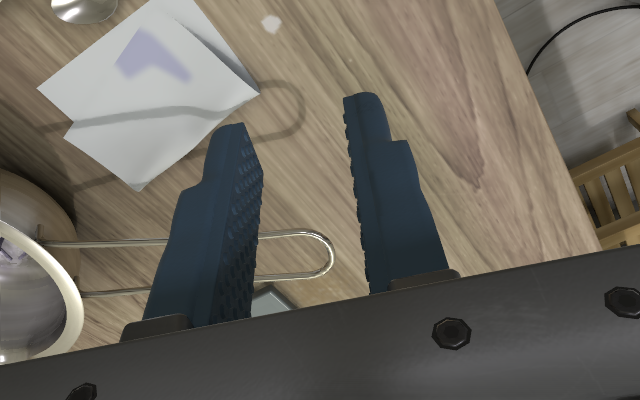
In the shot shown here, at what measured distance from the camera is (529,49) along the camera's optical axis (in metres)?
1.026

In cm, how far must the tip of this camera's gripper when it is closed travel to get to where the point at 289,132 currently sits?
11.5

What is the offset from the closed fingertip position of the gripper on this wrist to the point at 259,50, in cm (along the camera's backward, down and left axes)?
(-8.5, -5.2, 2.3)

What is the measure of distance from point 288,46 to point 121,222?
0.150 metres

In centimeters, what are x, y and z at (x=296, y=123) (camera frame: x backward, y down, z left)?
(-26.3, -4.0, 1.2)

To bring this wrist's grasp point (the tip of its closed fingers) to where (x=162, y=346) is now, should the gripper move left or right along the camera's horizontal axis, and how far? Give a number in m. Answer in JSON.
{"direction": "left", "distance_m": 0.017}

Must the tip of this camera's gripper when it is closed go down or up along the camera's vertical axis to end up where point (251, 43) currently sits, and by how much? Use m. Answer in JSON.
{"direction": "up", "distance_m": 0.054}

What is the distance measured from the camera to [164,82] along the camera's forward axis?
24.5 cm

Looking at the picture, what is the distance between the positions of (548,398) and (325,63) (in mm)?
210

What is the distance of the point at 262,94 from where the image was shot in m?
0.252

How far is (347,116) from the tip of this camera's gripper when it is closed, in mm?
22

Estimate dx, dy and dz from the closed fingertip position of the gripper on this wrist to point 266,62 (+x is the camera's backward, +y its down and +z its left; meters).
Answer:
(-0.088, -0.047, 0.020)

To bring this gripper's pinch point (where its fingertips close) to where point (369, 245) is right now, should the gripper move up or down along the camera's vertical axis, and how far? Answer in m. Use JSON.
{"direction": "down", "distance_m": 0.028}

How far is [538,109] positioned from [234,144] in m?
0.188

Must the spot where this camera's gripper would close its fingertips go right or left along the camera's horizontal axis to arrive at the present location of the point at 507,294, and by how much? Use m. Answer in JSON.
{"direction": "right", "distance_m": 0.030}

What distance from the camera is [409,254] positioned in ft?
0.297

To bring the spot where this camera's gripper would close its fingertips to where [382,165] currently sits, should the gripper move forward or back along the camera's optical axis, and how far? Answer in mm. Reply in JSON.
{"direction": "back", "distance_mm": 40}

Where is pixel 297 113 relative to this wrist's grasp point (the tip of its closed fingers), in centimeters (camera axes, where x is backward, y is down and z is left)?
(-10.6, -2.5, 0.6)

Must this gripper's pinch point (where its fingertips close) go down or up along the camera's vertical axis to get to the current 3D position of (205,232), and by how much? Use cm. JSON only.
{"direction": "down", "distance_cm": 2.7}

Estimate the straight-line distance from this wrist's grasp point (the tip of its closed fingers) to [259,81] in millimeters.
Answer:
105
